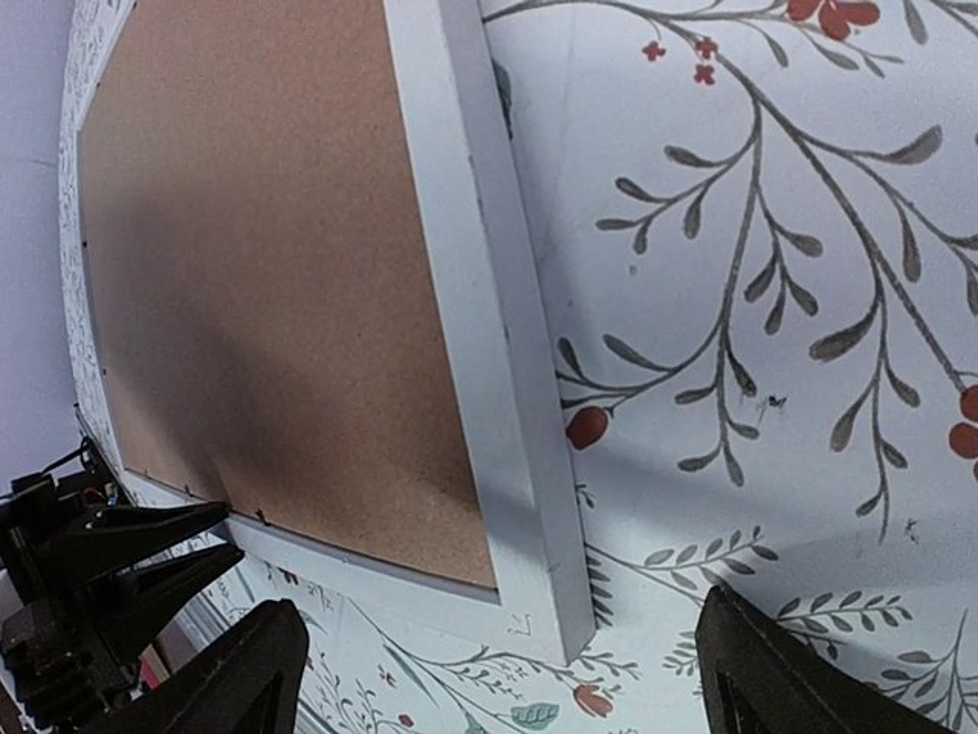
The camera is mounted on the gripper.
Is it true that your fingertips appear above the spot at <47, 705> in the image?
Yes.
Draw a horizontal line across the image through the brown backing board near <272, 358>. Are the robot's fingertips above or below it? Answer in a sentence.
In the image, the robot's fingertips are below the brown backing board near <272, 358>.
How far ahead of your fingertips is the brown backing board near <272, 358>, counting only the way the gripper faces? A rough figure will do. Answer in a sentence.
To be level with the brown backing board near <272, 358>, the gripper must still advance 3 in.
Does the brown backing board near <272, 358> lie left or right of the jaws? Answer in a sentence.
The side of the gripper that the brown backing board near <272, 358> is on is the left.
